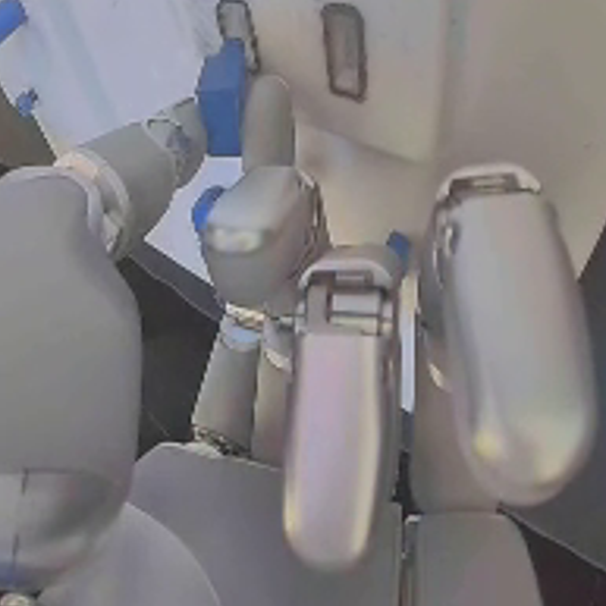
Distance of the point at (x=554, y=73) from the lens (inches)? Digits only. 3
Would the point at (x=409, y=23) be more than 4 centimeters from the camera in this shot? Yes.
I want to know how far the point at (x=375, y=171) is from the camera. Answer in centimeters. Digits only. 14
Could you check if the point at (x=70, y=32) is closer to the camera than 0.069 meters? No.
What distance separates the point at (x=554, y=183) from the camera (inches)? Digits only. 4
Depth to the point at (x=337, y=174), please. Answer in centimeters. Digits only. 15
